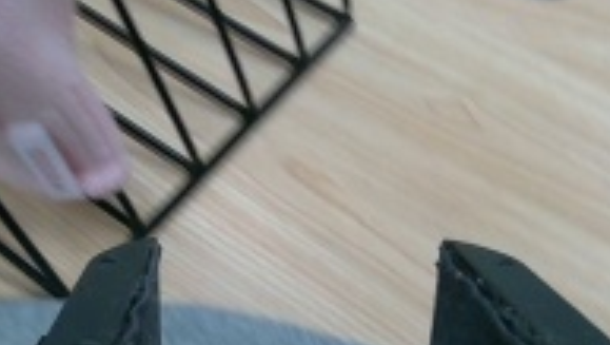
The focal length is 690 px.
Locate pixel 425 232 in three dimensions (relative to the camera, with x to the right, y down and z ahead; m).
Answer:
(0.040, 0.021, 0.239)

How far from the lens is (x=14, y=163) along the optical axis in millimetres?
190

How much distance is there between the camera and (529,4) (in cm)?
30.7

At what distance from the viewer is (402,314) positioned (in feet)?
0.73

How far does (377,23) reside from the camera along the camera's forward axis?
0.29 m

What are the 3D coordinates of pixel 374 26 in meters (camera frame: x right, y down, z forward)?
(0.027, -0.058, 0.290)

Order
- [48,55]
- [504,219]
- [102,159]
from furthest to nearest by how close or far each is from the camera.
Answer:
[504,219]
[102,159]
[48,55]

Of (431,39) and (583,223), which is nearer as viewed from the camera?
(583,223)

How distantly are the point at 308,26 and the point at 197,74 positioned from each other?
0.05m

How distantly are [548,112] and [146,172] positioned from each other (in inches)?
6.06

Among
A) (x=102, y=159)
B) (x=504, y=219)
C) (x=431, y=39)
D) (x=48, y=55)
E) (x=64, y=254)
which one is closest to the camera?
(x=48, y=55)

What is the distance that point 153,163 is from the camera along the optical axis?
240mm

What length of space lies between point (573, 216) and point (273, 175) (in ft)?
0.35

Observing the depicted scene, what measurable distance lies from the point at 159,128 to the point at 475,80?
124mm

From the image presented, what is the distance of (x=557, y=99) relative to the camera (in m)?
0.28

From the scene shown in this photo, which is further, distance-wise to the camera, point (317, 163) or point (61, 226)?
point (317, 163)

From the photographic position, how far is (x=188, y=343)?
19.8cm

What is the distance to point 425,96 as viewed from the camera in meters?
0.27

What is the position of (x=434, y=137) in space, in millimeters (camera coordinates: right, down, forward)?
(47, -12, 262)

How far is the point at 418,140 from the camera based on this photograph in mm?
261

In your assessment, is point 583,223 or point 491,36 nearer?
point 583,223
